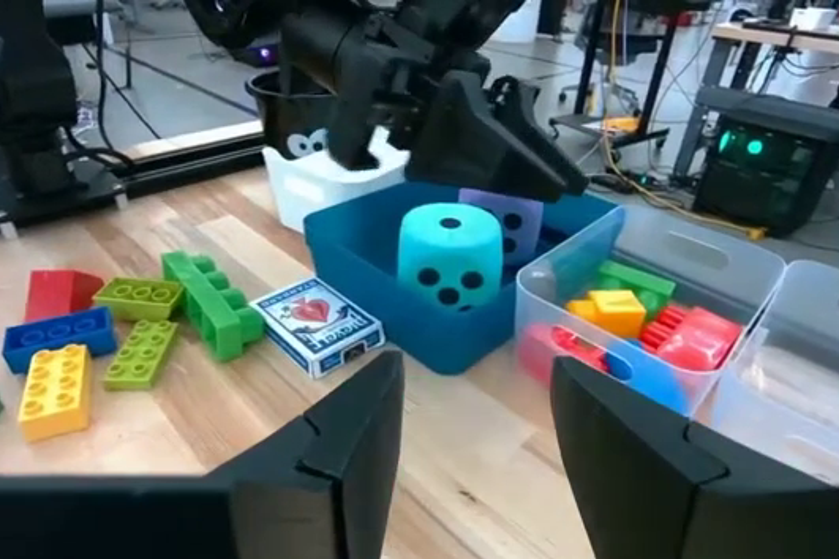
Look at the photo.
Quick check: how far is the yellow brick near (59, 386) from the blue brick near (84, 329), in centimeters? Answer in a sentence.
In the real scene, the yellow brick near (59, 386) and the blue brick near (84, 329) are separated by 5.8 cm, point to point.
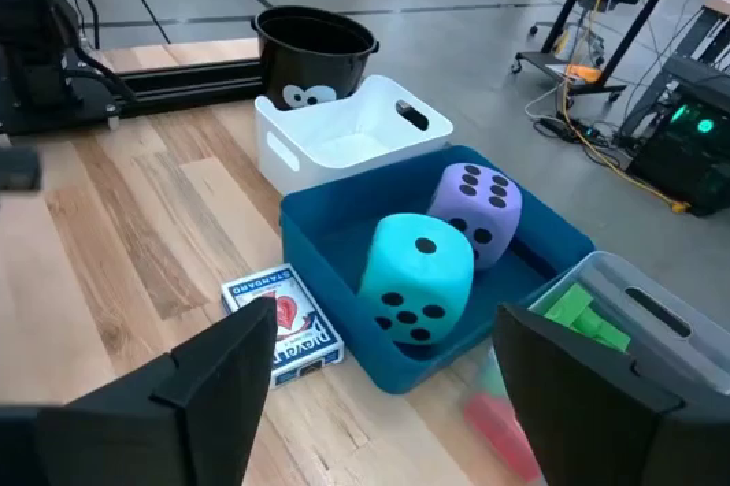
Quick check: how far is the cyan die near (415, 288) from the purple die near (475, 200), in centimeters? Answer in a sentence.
In the real scene, the cyan die near (415, 288) and the purple die near (475, 200) are separated by 12.2 cm, point to point.
